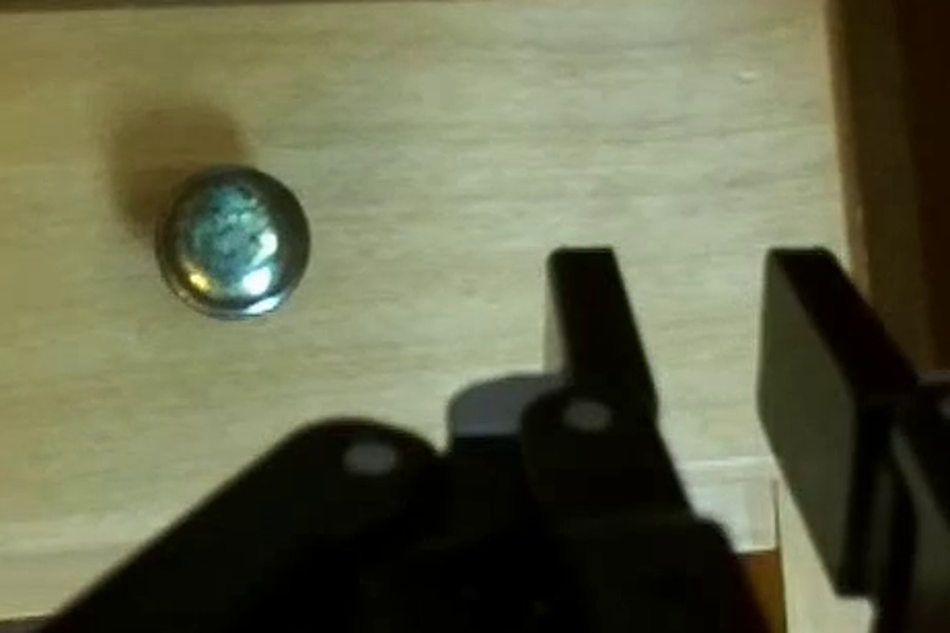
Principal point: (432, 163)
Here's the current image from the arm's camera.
Provide the 3D position vector of the round knob in the camera's frame, axes x right, y down, z forward, in millimeters. Answer: (-30, 12, 225)
